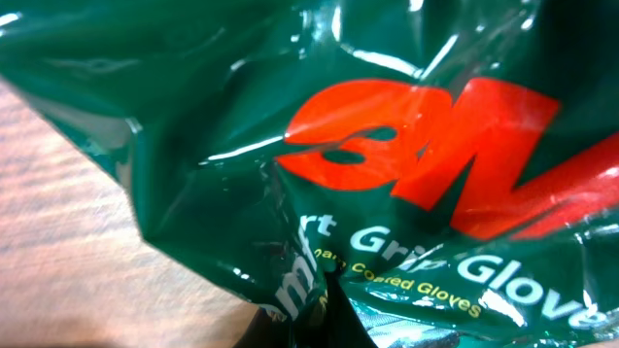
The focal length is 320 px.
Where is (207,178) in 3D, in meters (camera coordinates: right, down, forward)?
(-0.025, 0.001, 0.078)

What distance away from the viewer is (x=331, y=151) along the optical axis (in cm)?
8.4

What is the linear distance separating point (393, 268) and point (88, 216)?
83 mm

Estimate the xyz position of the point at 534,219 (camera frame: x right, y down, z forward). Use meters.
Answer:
(0.073, 0.015, 0.102)

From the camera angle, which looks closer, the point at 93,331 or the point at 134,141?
the point at 134,141

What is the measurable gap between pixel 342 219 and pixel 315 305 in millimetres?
24

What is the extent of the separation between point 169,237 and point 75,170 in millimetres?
26

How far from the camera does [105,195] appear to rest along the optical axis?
6.8 centimetres

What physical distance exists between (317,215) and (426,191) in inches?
1.28

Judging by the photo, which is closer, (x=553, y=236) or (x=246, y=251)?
(x=246, y=251)

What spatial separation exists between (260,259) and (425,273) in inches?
2.15

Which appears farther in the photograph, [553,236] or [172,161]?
[553,236]

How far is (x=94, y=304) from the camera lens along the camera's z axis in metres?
0.093

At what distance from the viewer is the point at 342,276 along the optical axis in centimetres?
9.3

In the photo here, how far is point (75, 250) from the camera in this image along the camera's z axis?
77mm

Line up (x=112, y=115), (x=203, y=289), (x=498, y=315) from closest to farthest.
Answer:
(x=112, y=115) < (x=203, y=289) < (x=498, y=315)

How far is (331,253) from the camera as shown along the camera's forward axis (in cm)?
9.0

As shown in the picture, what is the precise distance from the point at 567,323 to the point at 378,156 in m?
0.105

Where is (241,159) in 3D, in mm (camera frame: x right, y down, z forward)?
(-17, -4, 80)

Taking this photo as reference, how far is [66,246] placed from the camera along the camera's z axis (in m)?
0.076

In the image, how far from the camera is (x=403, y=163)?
0.286 ft

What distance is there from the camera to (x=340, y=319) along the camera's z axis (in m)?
0.065

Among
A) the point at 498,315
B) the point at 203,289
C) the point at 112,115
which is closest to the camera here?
the point at 112,115
